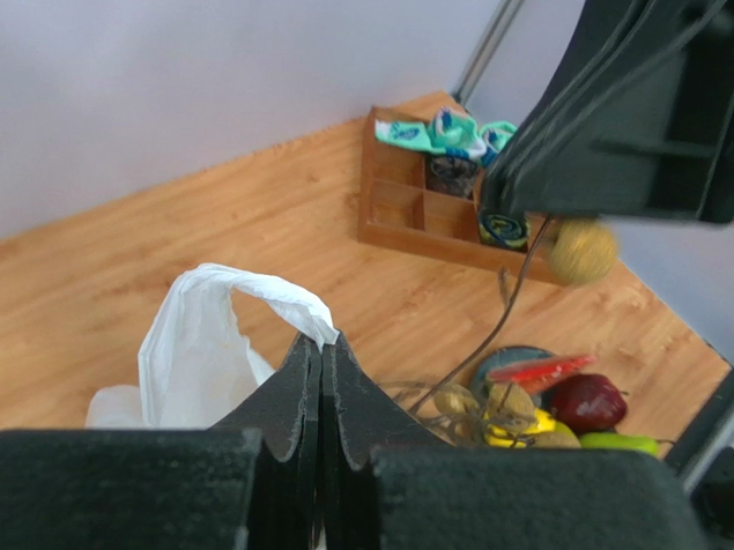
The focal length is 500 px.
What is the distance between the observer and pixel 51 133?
514mm

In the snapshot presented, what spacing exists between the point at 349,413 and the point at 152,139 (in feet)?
2.059

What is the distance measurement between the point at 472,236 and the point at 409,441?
71.4 centimetres

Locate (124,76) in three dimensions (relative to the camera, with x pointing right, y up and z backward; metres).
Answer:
(-0.265, 0.216, -0.523)

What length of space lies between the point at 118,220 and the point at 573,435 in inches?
25.14

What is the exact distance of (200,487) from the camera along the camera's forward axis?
0.030m

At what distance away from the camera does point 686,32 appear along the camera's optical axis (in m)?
0.161

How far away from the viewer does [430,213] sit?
31.82 inches

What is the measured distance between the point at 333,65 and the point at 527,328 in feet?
1.589

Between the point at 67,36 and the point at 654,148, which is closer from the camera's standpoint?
the point at 654,148

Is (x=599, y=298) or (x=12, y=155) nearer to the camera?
(x=12, y=155)

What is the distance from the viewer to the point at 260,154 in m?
0.778

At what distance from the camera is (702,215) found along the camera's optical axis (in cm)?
17.8

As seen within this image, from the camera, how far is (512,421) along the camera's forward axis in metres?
0.570

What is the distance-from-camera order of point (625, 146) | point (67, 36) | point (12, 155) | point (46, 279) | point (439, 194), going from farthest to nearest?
point (439, 194), point (46, 279), point (12, 155), point (67, 36), point (625, 146)

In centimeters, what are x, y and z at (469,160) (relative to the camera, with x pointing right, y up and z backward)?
(16.1, 18.2, -80.7)

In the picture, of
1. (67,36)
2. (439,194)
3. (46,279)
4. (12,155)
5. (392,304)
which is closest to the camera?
(67,36)

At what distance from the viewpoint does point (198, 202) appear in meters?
0.692

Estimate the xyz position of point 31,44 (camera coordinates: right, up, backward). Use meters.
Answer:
(-0.309, 0.213, -0.434)

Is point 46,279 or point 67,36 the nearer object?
point 67,36

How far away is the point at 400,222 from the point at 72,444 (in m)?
0.759

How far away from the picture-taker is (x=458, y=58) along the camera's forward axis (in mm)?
967

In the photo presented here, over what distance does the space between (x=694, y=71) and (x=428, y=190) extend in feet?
2.040
